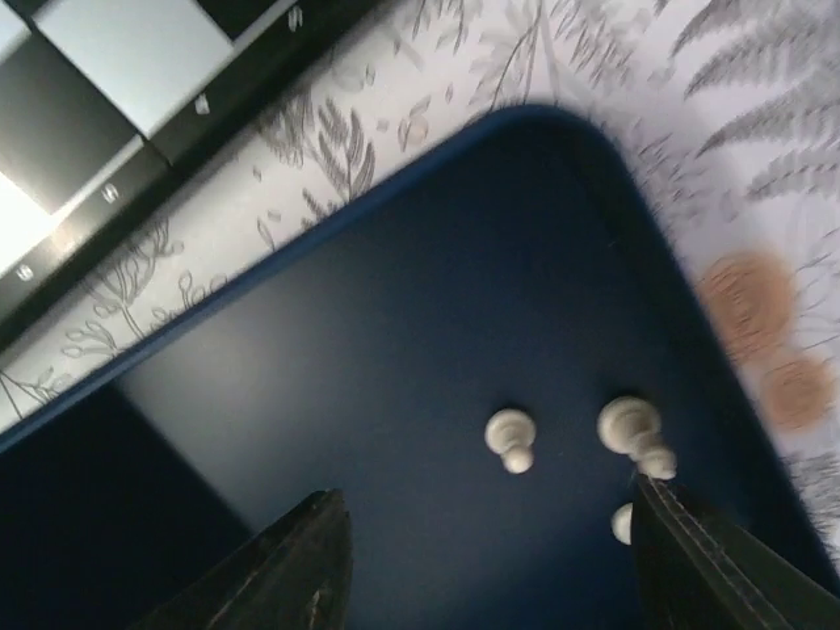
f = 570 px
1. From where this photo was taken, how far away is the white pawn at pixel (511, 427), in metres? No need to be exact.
That's 0.19 metres.
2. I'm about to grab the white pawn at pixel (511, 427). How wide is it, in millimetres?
Looks like 16 millimetres.
